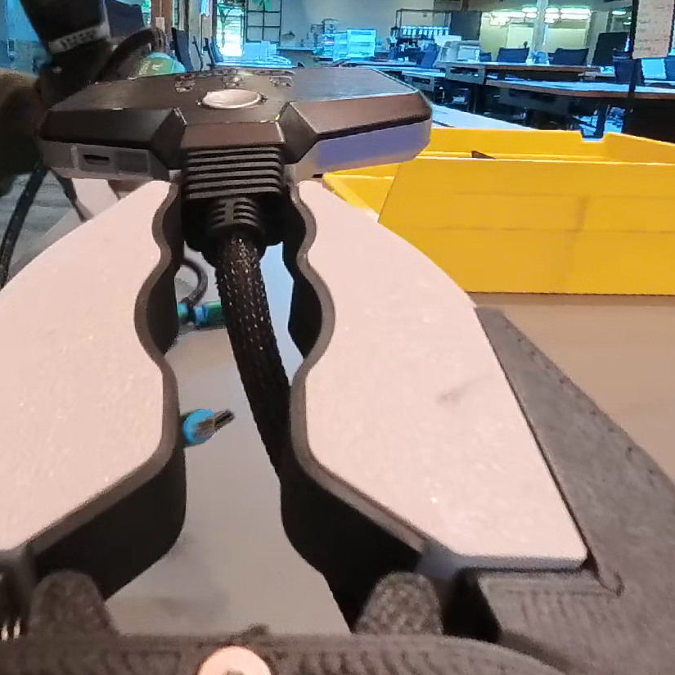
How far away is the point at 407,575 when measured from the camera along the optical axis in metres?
0.068

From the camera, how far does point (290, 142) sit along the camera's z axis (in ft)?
0.490

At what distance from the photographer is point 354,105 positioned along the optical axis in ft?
0.518

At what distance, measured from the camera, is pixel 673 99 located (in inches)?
127.50

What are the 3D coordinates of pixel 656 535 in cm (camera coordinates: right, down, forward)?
(3.0, 1.8, 7.5)

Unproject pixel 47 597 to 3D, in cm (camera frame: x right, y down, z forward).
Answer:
(-2.6, 2.3, 6.0)

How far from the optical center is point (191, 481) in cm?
27.0

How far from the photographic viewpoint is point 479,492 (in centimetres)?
7.6

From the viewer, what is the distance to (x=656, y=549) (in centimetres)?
7.4

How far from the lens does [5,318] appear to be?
86mm

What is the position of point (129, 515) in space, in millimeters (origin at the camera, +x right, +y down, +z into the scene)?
(-23, 18, 71)

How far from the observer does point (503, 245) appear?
1.631 feet
